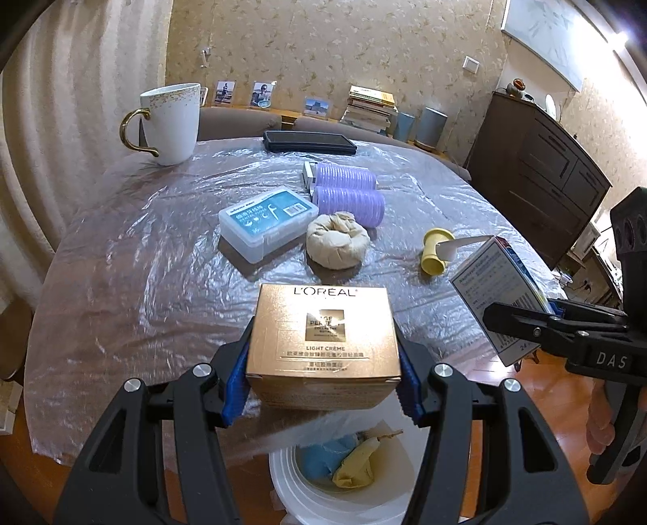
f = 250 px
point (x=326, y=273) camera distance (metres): 0.199
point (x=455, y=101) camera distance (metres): 1.007
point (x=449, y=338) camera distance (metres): 0.174
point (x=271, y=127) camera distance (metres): 1.058
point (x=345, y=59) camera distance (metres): 0.982
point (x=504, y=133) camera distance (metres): 0.839
